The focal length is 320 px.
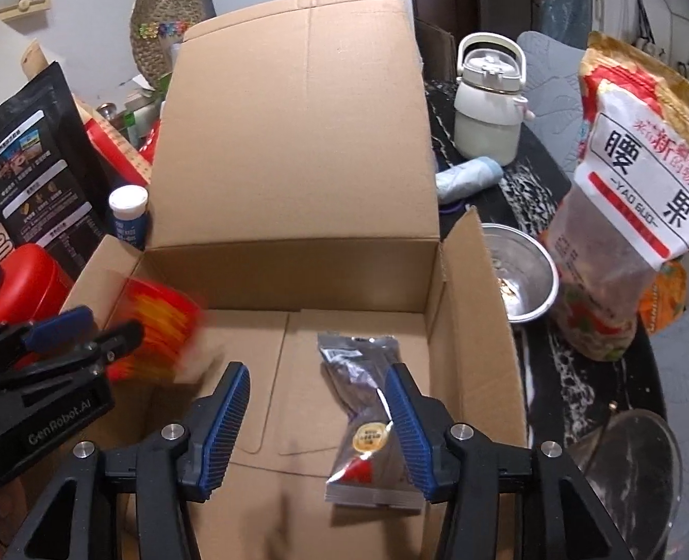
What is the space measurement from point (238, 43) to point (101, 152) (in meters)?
0.159

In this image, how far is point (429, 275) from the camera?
22.7 cm

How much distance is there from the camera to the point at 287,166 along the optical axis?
0.213 m

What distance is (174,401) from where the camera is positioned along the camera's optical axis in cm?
23.0

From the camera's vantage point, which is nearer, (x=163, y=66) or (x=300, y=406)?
(x=300, y=406)

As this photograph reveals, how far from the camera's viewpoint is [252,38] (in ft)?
0.721

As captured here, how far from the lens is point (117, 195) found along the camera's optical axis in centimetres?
19.9

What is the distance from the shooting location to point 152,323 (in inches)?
7.32

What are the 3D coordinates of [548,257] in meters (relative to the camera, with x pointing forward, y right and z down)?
(0.223, 0.170, -0.019)

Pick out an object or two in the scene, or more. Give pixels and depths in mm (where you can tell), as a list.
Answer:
- silver snack packet (365, 412): 181 mm
- white kettle (488, 103): 326 mm
- cashew bag (643, 180)
- steel bowl (520, 278): 259 mm
- blurred red packet (159, 324): 188 mm
- glass lid (634, 458)

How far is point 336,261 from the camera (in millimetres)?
225

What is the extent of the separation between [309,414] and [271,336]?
7.7 centimetres

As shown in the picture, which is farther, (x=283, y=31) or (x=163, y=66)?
(x=163, y=66)

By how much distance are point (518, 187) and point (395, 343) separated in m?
0.293

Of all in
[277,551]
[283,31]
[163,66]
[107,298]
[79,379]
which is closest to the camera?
[79,379]

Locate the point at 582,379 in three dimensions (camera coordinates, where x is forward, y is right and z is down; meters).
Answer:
(0.208, 0.209, 0.083)

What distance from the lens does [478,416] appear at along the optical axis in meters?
0.120

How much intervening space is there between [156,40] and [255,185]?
0.395 meters
